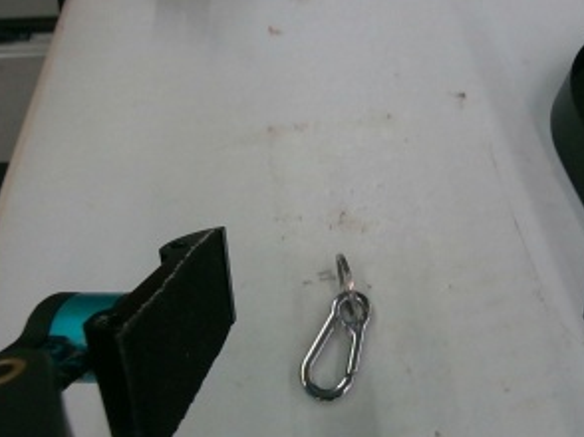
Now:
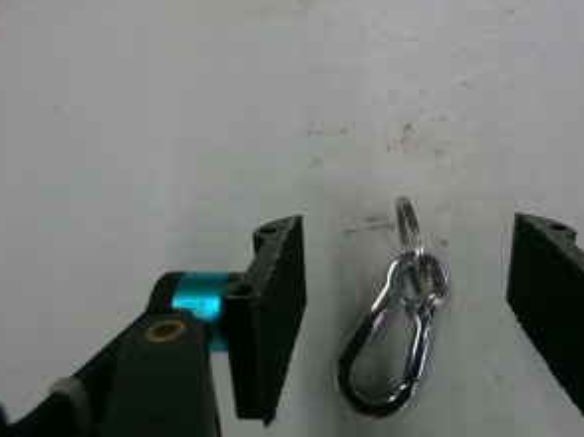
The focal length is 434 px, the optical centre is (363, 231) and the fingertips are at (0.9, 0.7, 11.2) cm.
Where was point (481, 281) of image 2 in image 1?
[396, 310]
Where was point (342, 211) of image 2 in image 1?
[300, 269]
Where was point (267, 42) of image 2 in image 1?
[245, 160]
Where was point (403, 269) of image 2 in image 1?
[342, 302]
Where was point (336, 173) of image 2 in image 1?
[296, 245]
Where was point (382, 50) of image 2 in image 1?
[324, 165]
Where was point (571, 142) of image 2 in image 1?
[447, 219]
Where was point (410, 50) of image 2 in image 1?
[343, 165]
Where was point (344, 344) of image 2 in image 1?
[307, 354]
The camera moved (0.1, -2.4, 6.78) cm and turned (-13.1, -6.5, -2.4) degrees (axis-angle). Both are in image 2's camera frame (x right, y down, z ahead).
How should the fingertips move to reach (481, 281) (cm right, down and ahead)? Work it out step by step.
In image 1: (396, 310)
Lens distortion: small
With the camera's turn undone = (396, 310) rotated by (13.1, 6.5, 2.4) degrees = (444, 213)
Parallax in y = 213 - 281 = -68 px
Pixels from centre = 213 - 231 = -18 px
Depth = (focal length × move down - pixels from centre × move ahead) / parallax = (434 × (-2.4) - (-18) × 6.78) / (-68) = (-1041.6 - (-122.04)) / (-68) = -919.56 / (-68) = 13.5 cm
Right of the camera = (x - centre x) × depth / focal length = (481 - 363) × 13.5 / 434 = 3.7 cm
Down from the camera = (y - centre y) × depth / focal length = (281 - 231) × 13.5 / 434 = 1.6 cm
Offset = (right, down, depth) - fingertips = (3.7, 1.6, 13.5) - (0.9, 0.7, 11.2) = (2.8, 0.9, 2.3) cm
Would closing now pinch that exact spot? no
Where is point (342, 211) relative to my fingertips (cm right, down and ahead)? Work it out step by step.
In image 1: (300, 269)
Lens distortion: small
With the camera's turn undone = (300, 269) rotated by (13.1, 6.5, 2.4) degrees = (350, 168)
Parallax in y = 168 - 211 = -43 px
Pixels from centre = 168 - 231 = -63 px
Depth = (focal length × move down - pixels from centre × move ahead) / parallax = (434 × (-2.4) - (-63) × 6.78) / (-43) = (-1041.6 - (-427.14)) / (-43) = -614.46 / (-43) = 14.3 cm
Right of the camera = (x - centre x) × depth / focal length = (342 - 363) × 14.3 / 434 = -0.7 cm
Down from the camera = (y - centre y) × depth / focal length = (211 - 231) × 14.3 / 434 = -0.7 cm
Offset = (right, down, depth) - fingertips = (-0.7, -0.7, 14.3) - (0.9, 0.7, 11.2) = (-1.6, -1.4, 3.1) cm
Would closing now pinch that exact spot? no
